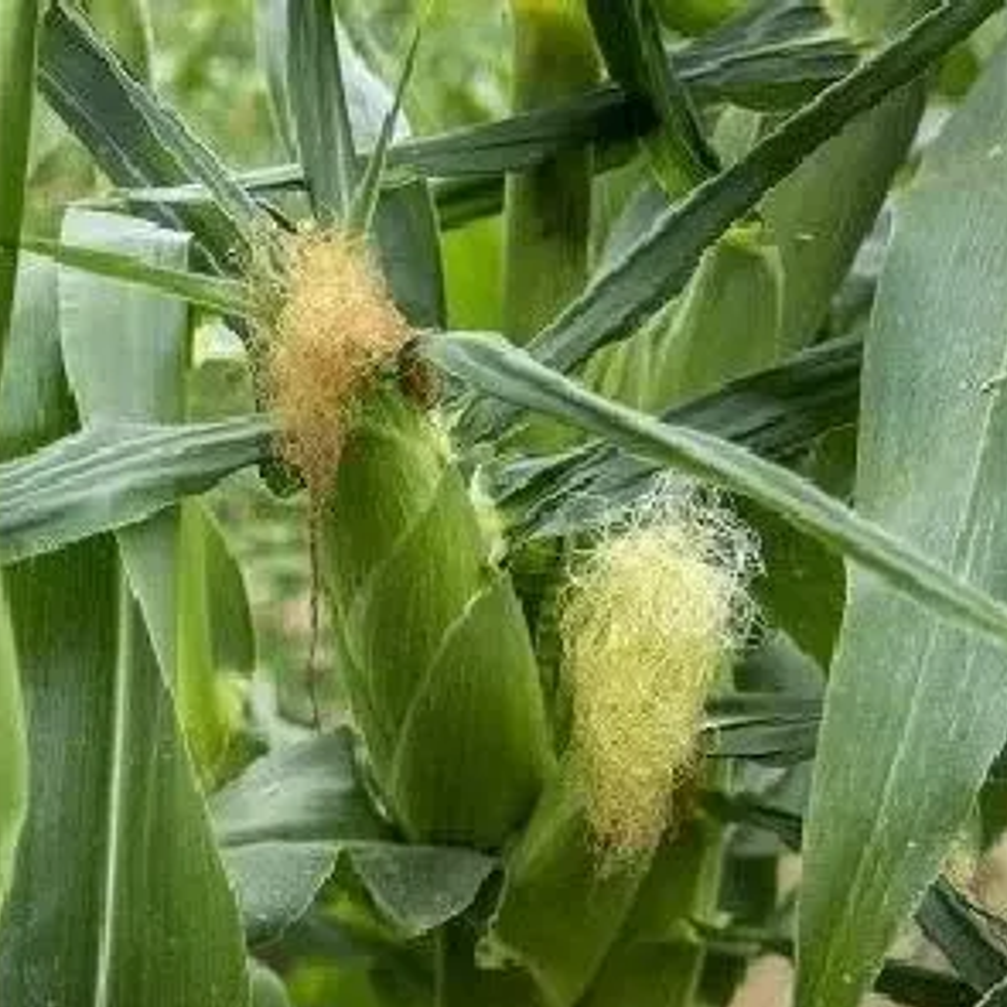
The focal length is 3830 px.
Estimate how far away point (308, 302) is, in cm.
111.9
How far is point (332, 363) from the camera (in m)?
1.125
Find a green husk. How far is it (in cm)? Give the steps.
Location: (431, 636)
Edges: (370, 397), (483, 848)
Apparent size = sqrt((483 - 370)**2 + (848 - 397)**2) = 465 px
Physical size ~ 14.9 cm
Depth = focal length * physical size / apparent size = 3830 * 14.9 / 465 = 122.7 cm
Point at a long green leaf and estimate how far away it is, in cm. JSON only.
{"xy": [25, 527], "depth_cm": 109.6}
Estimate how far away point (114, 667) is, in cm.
117.5
